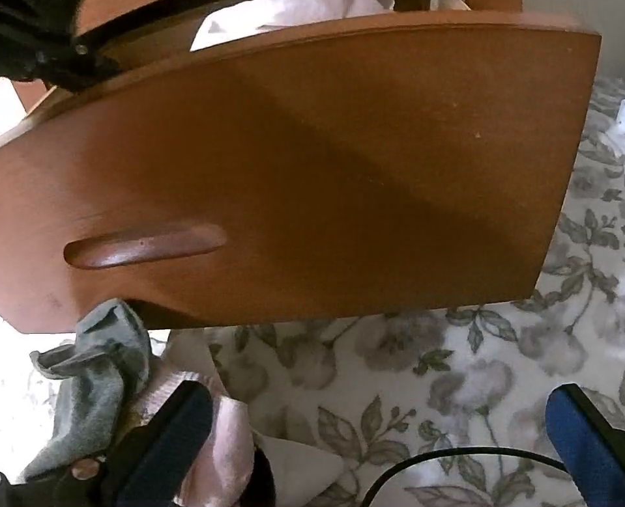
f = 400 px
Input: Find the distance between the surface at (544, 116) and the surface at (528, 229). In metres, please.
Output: about 0.057m
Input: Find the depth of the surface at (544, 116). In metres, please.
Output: about 0.113m
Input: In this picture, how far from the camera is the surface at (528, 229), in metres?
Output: about 0.154m
